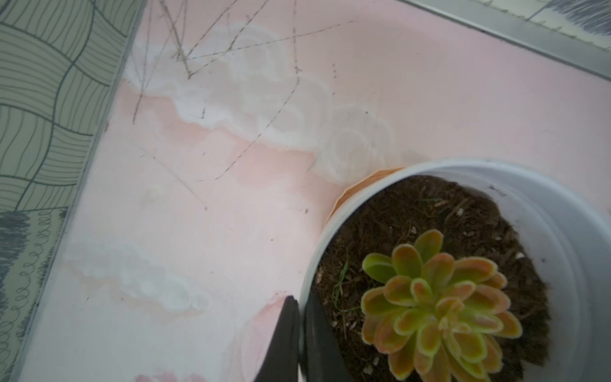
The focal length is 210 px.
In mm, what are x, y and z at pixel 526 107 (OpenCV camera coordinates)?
(207, -68, 197)

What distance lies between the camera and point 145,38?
205mm

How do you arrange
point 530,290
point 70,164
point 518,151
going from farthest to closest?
1. point 70,164
2. point 518,151
3. point 530,290

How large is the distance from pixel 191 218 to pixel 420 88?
0.243 metres

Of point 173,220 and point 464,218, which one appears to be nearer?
point 464,218

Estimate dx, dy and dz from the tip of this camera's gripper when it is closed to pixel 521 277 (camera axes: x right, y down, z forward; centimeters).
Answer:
(10.4, -1.0, 0.6)

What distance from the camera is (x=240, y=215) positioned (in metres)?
0.202

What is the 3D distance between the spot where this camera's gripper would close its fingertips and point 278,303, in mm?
121

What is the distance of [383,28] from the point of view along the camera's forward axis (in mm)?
200

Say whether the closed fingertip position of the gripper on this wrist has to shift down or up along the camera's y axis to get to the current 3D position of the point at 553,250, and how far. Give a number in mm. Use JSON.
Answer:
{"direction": "up", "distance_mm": 24}

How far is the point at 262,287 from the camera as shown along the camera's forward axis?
0.663 feet

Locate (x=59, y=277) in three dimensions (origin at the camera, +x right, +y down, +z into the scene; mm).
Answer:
(-235, 84, 207)

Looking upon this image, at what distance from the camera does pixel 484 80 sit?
0.198 meters

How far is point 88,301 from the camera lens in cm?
20.7

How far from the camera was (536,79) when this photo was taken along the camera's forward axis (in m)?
0.197

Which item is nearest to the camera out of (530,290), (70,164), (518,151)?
(530,290)

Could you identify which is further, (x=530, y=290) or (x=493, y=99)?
(x=493, y=99)

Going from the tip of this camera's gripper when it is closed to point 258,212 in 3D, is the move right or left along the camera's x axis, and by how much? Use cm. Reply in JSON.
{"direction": "left", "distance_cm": 4.1}

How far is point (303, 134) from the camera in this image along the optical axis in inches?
7.91

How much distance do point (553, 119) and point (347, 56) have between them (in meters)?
0.197

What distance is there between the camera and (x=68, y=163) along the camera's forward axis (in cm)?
21.9

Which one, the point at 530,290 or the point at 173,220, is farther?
the point at 173,220

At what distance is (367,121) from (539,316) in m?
0.158

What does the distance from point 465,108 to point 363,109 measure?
93 millimetres

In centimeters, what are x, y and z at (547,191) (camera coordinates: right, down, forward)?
(9.8, 0.2, 8.5)

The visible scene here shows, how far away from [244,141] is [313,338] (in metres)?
0.168

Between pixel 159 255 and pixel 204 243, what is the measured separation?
4.5cm
